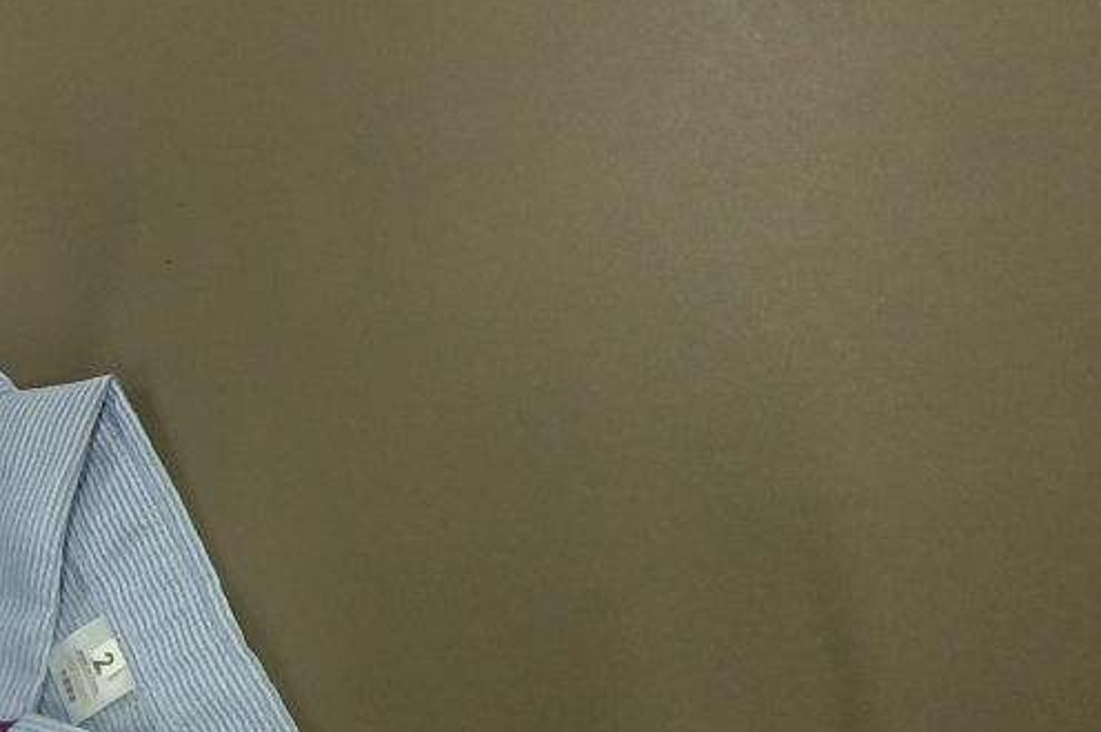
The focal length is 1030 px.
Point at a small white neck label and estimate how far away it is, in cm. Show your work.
Pixel: (89, 668)
Edge pixels: (70, 635), (105, 704)
Apparent size = sqrt((105 - 70)**2 + (704 - 635)**2) = 77 px
Physical size ~ 2.5 cm
Distance = focal length * physical size / apparent size = 1030 * 2.5 / 77 = 33.4 cm
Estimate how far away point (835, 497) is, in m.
0.296
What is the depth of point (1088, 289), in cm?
29.9
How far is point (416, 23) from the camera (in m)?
0.355
